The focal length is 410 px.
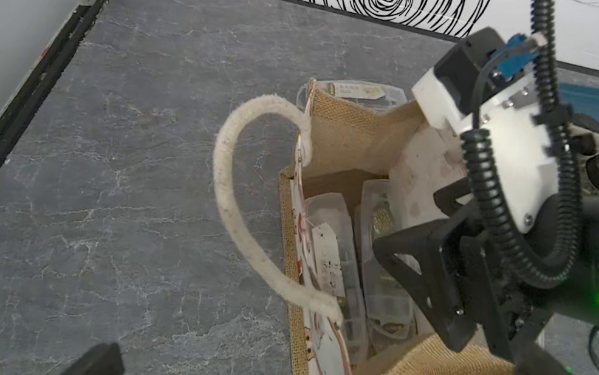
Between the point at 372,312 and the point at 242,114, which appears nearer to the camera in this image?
the point at 242,114

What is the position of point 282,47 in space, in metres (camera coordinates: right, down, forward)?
(-0.023, -0.180, 0.538)

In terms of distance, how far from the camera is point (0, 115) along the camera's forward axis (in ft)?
1.621

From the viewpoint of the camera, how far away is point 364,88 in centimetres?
50.0

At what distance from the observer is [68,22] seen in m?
0.568

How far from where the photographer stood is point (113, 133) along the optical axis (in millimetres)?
451

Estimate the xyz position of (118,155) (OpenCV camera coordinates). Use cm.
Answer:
(-19.0, -3.4, 44.1)

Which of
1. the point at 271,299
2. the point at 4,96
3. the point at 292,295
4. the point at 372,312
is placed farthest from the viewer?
the point at 4,96

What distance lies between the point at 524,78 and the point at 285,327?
11.34 inches

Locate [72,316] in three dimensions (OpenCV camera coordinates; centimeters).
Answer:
(-19.1, 9.9, 37.3)

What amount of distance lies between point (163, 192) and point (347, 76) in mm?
269

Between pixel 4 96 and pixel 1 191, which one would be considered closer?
pixel 1 191

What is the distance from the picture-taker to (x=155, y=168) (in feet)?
1.442

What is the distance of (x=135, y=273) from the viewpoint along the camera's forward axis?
0.394 metres

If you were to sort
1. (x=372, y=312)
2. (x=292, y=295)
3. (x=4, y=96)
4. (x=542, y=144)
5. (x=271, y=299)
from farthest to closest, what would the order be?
(x=4, y=96) > (x=271, y=299) > (x=372, y=312) > (x=292, y=295) > (x=542, y=144)

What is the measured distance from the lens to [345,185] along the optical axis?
1.416 feet

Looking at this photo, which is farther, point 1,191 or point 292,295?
point 1,191

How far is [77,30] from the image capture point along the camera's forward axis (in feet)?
1.709

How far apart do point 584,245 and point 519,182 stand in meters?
0.037

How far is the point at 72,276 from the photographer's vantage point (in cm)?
38.6

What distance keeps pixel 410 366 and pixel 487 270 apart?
0.089 metres

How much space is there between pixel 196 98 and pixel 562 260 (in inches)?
16.12

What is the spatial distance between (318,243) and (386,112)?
0.133 metres
